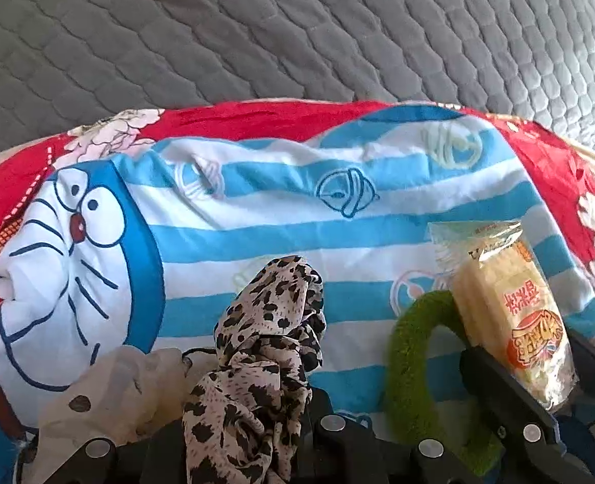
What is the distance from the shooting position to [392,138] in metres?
0.179

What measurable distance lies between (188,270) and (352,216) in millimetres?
100

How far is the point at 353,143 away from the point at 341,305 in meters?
0.098

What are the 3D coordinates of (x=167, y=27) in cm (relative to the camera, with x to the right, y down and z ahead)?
(-14.0, -25.5, 28.2)

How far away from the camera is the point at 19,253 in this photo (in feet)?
0.364

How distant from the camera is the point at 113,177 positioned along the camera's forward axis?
15.8cm

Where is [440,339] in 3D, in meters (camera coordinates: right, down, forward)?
(0.071, 0.045, 0.138)

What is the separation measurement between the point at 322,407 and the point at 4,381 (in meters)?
0.128

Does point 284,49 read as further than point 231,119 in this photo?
Yes

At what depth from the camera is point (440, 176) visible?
16.8 centimetres

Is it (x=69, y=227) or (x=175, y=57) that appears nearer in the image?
(x=69, y=227)

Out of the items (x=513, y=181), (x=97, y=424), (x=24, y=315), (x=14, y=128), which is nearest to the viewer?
(x=97, y=424)

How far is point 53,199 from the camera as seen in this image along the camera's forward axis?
141 mm

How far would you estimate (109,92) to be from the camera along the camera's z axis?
31.0cm

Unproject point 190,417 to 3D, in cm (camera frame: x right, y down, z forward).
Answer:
(-2.4, 4.0, 6.1)

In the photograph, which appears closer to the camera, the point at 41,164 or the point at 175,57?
the point at 41,164

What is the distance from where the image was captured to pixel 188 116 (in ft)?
0.915

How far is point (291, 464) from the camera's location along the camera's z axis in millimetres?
63

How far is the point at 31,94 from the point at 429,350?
495 millimetres

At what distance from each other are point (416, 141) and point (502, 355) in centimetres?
12.7

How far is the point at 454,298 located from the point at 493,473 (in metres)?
0.080

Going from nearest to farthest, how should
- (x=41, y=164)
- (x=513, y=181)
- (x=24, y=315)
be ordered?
(x=24, y=315) < (x=513, y=181) < (x=41, y=164)

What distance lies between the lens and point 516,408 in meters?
0.075
